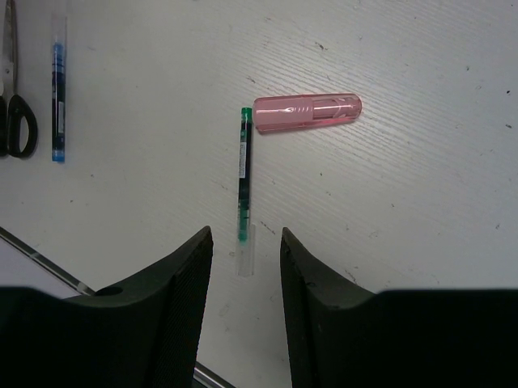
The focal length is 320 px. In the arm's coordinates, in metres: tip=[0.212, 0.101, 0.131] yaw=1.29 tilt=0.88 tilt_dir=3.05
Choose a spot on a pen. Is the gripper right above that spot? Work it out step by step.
Pen: at (245, 228)
Going straight down, the gripper lands at: (282, 215)
Gap right in the picture ≈ -0.031 m
Gap up in the picture ≈ -0.011 m
Picture right, in the arm's axes = (cos(yaw), sin(yaw)) = (cos(1.29), sin(1.29)) = (0.277, 0.961)
Picture up, in the arm's axes = (-sin(yaw), cos(yaw)) = (-0.961, 0.277)
Move = gap right × picture right + gap up × picture up = -0.031 × (0.277, 0.961) + (-0.011) × (-0.961, 0.277) = (0.002, -0.033) m
Target = tip + move = (0.212, 0.101) + (0.002, -0.033) = (0.214, 0.068) m
Length of the move = √(0.002² + (-0.033)²) = 0.033 m
Lined up (within 0.02 m)? 0.033 ≥ 0.02, so no
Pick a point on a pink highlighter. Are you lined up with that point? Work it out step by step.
Pink highlighter: at (304, 111)
Going straight down, the gripper lands at: (282, 215)
Gap right in the picture ≈ 0.018 m
Gap up in the picture ≈ 0.084 m
Picture right, in the arm's axes = (cos(yaw), sin(yaw)) = (cos(1.29), sin(1.29)) = (0.277, 0.961)
Picture up, in the arm's axes = (-sin(yaw), cos(yaw)) = (-0.961, 0.277)
Move = gap right × picture right + gap up × picture up = 0.018 × (0.277, 0.961) + 0.084 × (-0.961, 0.277) = (-0.076, 0.041) m
Target = tip + move = (0.212, 0.101) + (-0.076, 0.041) = (0.136, 0.142) m
Length of the move = √((-0.076)² + 0.041²) = 0.086 m
Lined up (within 0.02 m)? 0.086 ≥ 0.02, so no
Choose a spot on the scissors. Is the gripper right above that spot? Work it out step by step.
Scissors: at (14, 108)
Going straight down, the gripper lands at: (282, 215)
Gap right in the picture ≈ -0.272 m
Gap up in the picture ≈ 0.101 m
Picture right, in the arm's axes = (cos(yaw), sin(yaw)) = (cos(1.29), sin(1.29)) = (0.277, 0.961)
Picture up, in the arm's axes = (-sin(yaw), cos(yaw)) = (-0.961, 0.277)
Move = gap right × picture right + gap up × picture up = -0.272 × (0.277, 0.961) + 0.101 × (-0.961, 0.277) = (-0.172, -0.233) m
Target = tip + move = (0.212, 0.101) + (-0.172, -0.233) = (0.040, -0.132) m
Length of the move = √((-0.172)² + (-0.233)²) = 0.290 m
Lined up (within 0.02 m)? 0.290 ≥ 0.02, so no
